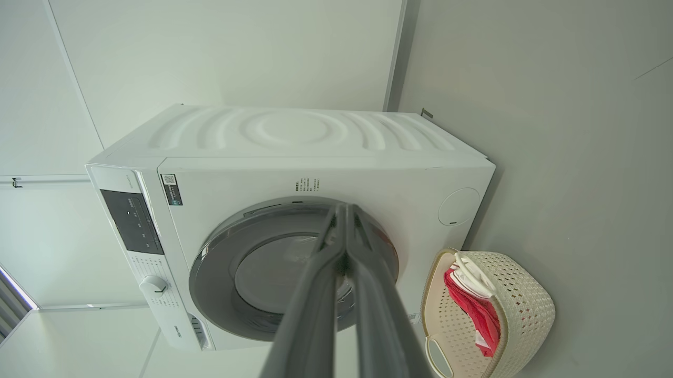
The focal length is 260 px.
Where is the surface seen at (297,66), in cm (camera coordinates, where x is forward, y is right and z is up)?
(95.6, -13.4, 52.9)

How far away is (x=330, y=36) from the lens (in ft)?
3.041

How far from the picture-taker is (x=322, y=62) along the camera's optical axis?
0.963m

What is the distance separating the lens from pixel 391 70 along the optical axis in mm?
1018

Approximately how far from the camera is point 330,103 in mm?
1038

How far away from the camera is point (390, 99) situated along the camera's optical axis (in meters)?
1.076

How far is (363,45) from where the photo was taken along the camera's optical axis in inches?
37.70

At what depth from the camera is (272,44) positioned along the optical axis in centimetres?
90.6

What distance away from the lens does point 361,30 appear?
36.75 inches

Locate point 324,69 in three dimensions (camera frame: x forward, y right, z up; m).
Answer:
(0.977, -0.037, 0.531)

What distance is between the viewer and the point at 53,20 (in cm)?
72.6

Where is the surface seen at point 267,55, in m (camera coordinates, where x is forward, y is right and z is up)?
(0.921, -0.239, 0.549)

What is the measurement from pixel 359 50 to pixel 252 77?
413 millimetres
